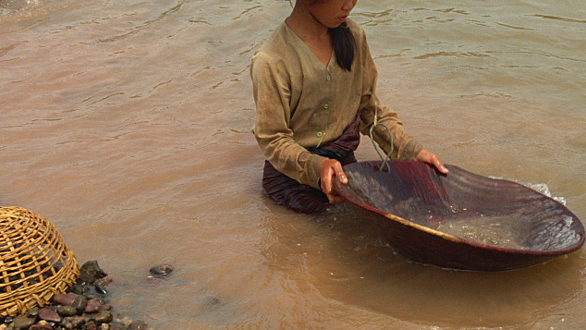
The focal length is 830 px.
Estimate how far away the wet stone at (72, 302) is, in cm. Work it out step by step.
Edge pixels: (54, 295), (85, 305)
Physical size ≈ 12.3 cm
Size in the image = sqrt((85 - 54)^2 + (305 - 295)^2) = 33 px
Distance from the camera = focal length * physical size / size in the image = 830 * 12.3 / 33 = 309.4 cm
